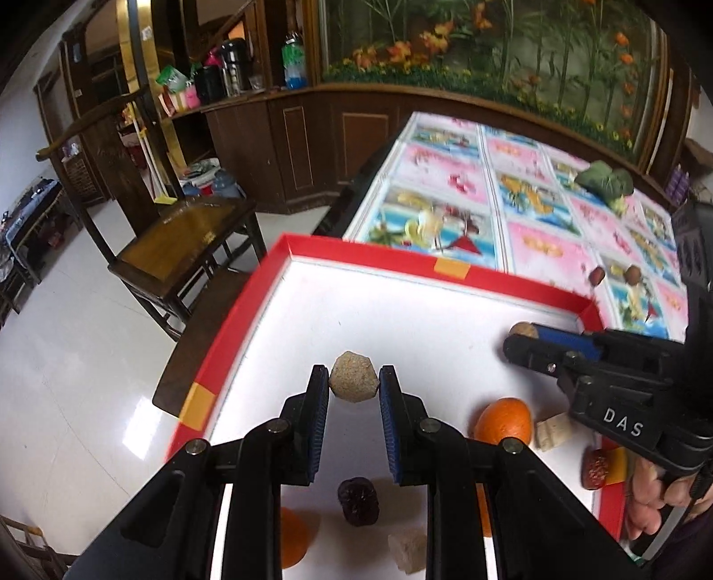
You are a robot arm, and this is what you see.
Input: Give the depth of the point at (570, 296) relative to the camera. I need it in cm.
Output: 16.9 centimetres
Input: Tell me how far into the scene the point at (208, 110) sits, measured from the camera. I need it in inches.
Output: 41.3 inches
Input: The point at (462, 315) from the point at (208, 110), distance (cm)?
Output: 158.7 centimetres
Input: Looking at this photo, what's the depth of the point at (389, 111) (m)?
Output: 1.044 metres
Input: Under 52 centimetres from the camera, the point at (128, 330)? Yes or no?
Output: No
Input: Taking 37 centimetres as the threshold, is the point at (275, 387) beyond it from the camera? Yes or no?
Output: No
